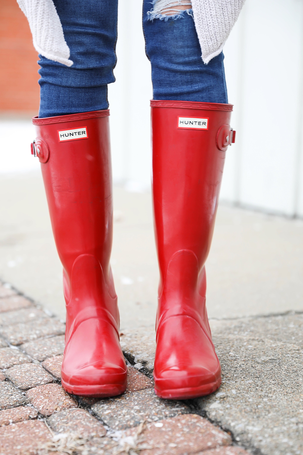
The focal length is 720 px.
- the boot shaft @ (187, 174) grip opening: 0.109 m
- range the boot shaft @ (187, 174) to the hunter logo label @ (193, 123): 0.083 m
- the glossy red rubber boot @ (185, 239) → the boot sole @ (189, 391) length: 0.244 m
